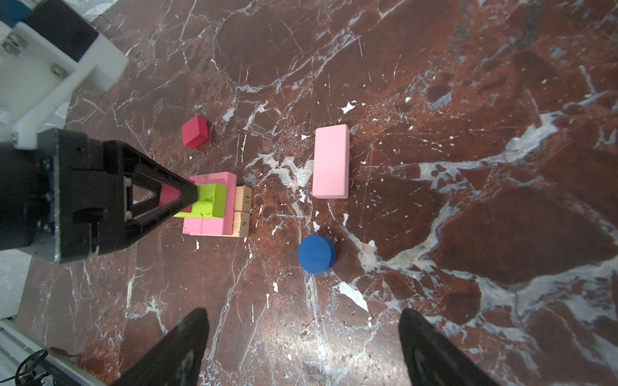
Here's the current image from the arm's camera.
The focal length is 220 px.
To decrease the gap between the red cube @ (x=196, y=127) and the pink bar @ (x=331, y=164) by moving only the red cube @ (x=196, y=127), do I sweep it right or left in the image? right
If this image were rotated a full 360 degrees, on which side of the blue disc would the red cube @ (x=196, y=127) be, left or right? left
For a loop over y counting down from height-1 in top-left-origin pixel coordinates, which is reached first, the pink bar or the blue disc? the blue disc
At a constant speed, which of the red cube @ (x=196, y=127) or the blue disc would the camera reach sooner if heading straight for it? the blue disc
